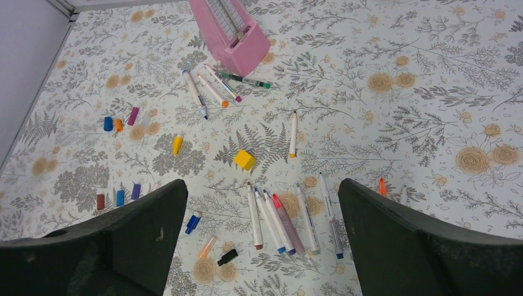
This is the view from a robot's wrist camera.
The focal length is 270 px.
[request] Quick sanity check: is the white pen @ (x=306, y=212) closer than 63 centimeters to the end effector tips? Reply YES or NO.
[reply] YES
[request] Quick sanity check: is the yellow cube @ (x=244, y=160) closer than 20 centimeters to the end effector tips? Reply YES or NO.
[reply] NO
